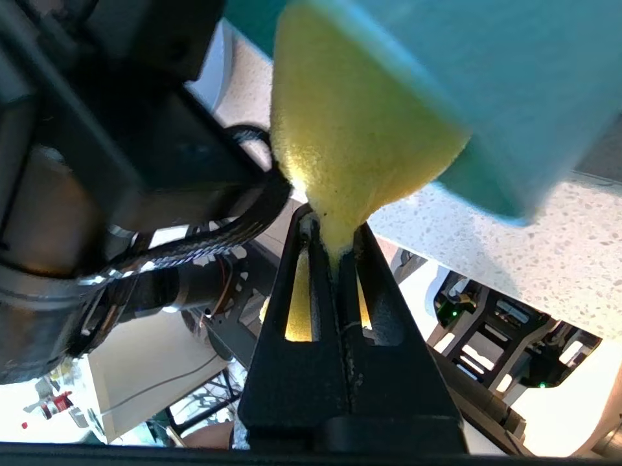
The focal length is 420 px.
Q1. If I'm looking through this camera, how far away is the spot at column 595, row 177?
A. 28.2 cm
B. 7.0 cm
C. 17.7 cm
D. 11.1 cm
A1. A

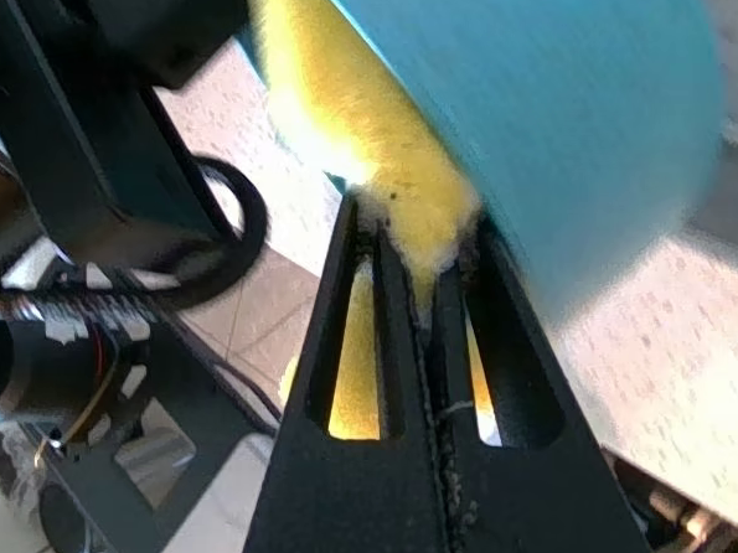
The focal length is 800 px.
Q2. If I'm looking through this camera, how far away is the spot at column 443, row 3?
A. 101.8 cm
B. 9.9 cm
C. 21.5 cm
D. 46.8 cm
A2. B

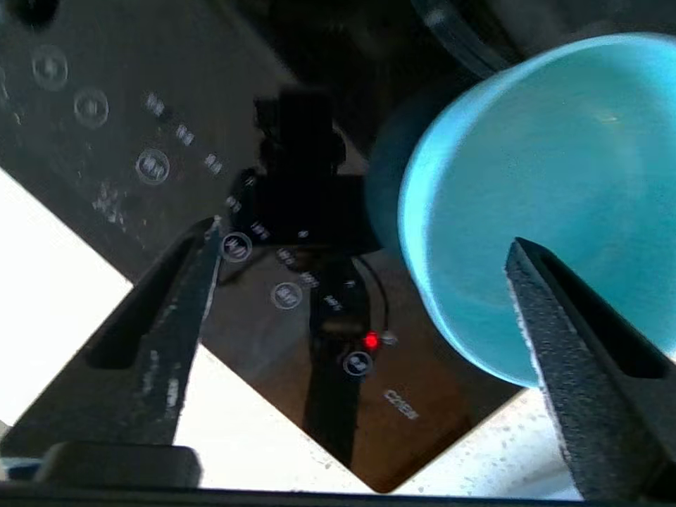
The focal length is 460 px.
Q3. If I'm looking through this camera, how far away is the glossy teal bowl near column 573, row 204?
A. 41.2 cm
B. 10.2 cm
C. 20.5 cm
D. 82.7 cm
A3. C

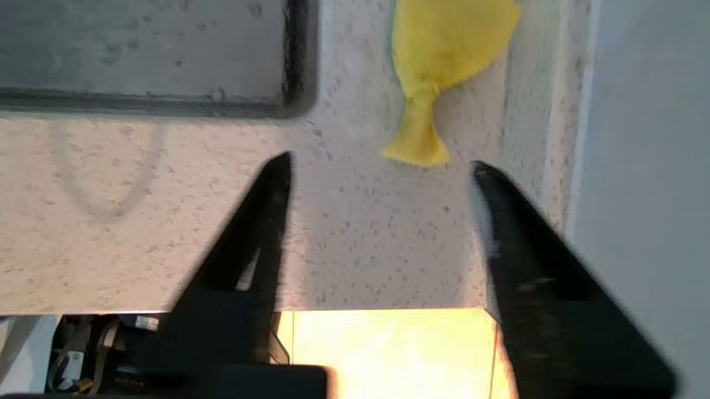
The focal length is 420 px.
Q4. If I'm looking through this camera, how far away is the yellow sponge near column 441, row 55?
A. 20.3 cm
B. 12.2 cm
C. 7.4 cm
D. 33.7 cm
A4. A

